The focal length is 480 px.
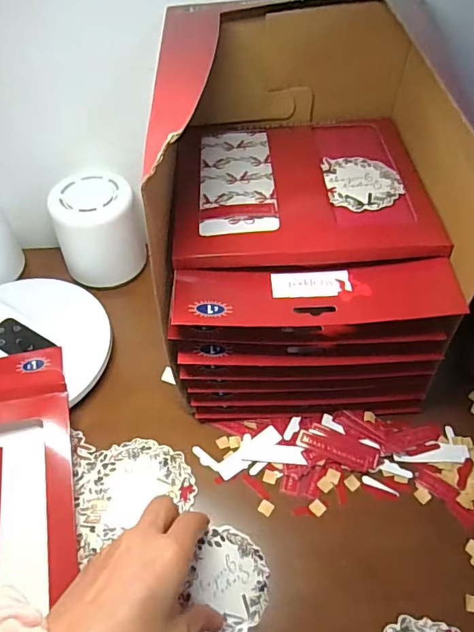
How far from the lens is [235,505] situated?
364mm

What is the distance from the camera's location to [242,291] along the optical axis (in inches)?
13.38

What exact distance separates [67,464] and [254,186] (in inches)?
10.30

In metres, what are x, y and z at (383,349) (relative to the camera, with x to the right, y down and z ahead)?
(0.111, 0.026, 0.368)

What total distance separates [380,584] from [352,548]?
0.029 metres

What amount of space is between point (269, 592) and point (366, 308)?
209mm

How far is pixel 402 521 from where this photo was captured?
358mm

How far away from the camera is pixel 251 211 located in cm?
36.8

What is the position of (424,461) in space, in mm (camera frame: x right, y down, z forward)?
(151, 119, 387)

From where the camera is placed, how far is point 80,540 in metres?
0.339

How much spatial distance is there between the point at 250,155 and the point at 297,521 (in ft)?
0.995

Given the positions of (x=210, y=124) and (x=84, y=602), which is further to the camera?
(x=210, y=124)

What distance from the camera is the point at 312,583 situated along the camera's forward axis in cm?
32.8

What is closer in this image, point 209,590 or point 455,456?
point 209,590

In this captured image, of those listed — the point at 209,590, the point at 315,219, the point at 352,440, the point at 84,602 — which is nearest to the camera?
the point at 84,602

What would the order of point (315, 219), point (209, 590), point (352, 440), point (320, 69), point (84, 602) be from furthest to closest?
1. point (320, 69)
2. point (352, 440)
3. point (315, 219)
4. point (209, 590)
5. point (84, 602)

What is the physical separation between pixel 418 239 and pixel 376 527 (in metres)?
0.213

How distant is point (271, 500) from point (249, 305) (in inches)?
6.16

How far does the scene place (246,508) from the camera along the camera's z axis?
1.189 ft

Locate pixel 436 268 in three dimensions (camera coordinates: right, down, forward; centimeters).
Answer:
(13.7, -3.1, 34.2)

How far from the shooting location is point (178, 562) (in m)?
0.253

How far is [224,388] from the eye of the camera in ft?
1.284
